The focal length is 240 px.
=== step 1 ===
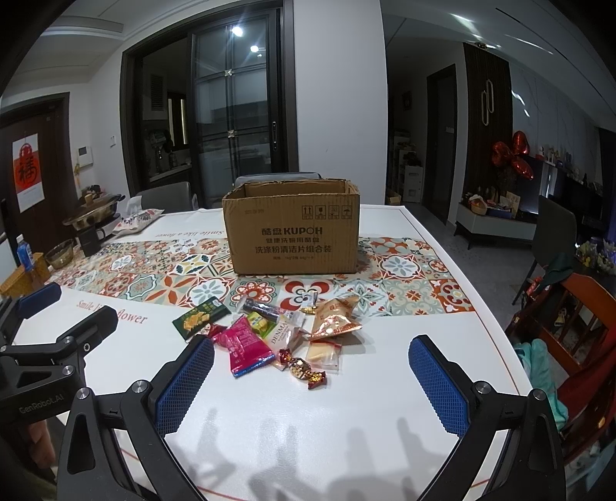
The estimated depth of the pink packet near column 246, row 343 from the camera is 274 mm.
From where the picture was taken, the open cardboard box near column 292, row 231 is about 397 mm away.
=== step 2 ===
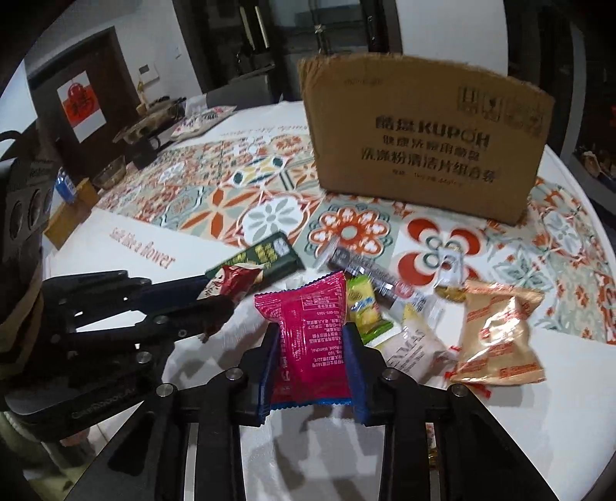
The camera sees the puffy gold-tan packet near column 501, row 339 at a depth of 104 mm.
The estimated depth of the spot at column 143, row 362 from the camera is 67 mm.
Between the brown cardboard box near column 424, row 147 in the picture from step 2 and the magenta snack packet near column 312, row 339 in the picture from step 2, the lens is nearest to the magenta snack packet.
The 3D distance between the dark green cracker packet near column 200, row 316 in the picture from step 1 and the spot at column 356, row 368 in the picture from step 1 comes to 238 mm.
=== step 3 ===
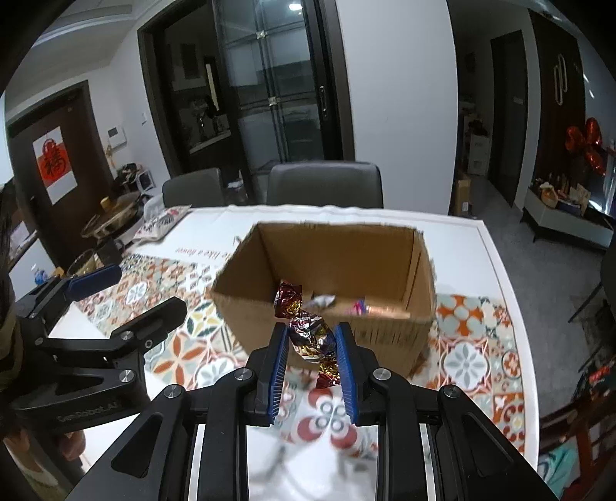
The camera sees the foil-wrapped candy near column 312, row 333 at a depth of 117 mm.
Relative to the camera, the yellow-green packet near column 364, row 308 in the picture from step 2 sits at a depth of 156 mm.
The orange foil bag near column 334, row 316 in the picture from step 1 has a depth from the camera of 296 mm.
